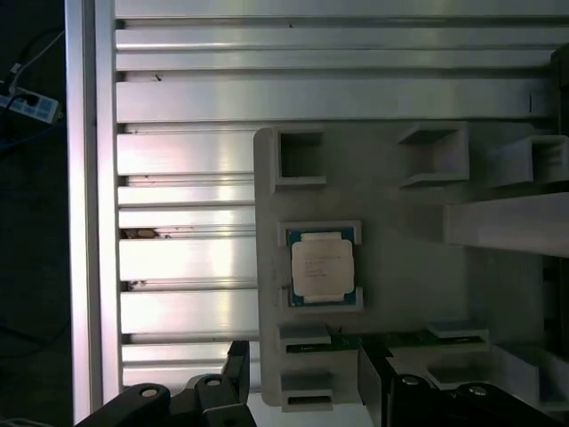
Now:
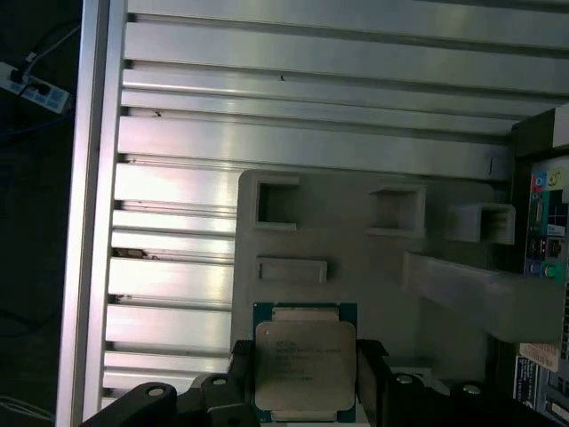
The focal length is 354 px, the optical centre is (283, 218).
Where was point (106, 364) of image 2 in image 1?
[124, 359]
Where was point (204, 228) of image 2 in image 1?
[218, 198]
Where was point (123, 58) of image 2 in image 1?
[113, 17]
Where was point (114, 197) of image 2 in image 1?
[117, 173]
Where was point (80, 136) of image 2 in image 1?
[73, 108]
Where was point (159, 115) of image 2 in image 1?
[159, 79]
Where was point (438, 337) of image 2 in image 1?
[490, 296]
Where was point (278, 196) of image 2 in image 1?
[298, 153]
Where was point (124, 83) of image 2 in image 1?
[118, 45]
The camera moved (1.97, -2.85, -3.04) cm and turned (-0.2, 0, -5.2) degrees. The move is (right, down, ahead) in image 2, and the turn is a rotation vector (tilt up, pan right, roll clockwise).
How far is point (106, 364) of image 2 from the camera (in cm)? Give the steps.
In image 1: (124, 359)
Lens distortion: small
With the camera's turn undone = (124, 359) rotated by (0.2, 0, 5.2) degrees = (112, 343)
Parallax in y = 343 - 364 = -21 px
Pixels from centre = 343 - 218 = 125 px
Depth = (focal length * move down - pixels from centre * move ahead) / parallax = (354 * (-2.85) - 125 * (-3.04)) / (-21) = (-1008.9 - (-380)) / (-21) = -628.9 / (-21) = 29.9 cm
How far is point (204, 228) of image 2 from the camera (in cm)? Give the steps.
In image 1: (218, 198)
Lens distortion: small
With the camera's turn undone = (218, 198) rotated by (0.2, 0, 5.2) degrees = (220, 191)
Parallax in y = 191 - 228 = -37 px
Pixels from centre = 191 - 218 = -27 px
Depth = (focal length * move down - pixels from centre * move ahead) / parallax = (354 * (-2.85) - (-27) * (-3.04)) / (-37) = (-1008.9 - 82.08) / (-37) = -1090.98 / (-37) = 29.5 cm
